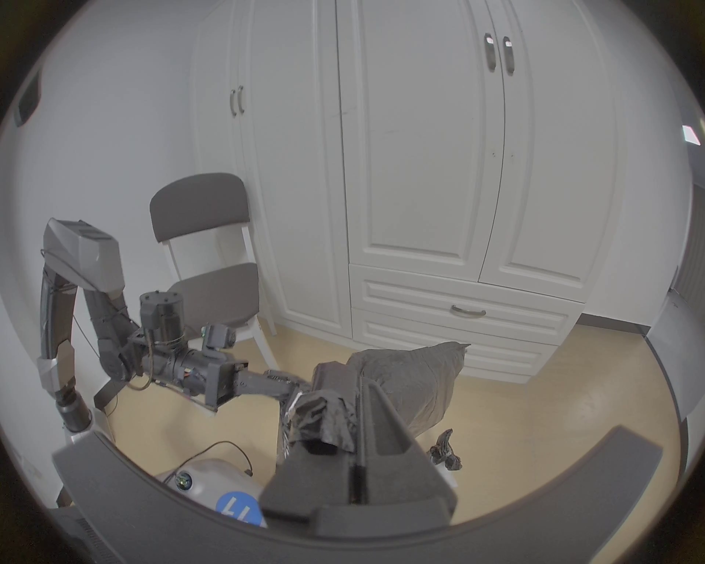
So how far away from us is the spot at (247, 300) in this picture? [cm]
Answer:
47.7 centimeters
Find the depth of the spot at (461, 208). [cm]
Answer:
41.1 centimeters
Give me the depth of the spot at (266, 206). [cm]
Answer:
63.3 centimeters
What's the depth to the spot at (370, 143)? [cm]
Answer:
41.1 centimeters
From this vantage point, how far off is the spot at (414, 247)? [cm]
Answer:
51.1 centimeters
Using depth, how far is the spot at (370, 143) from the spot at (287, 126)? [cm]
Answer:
26.8 centimeters
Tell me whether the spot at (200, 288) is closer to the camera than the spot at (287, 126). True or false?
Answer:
false
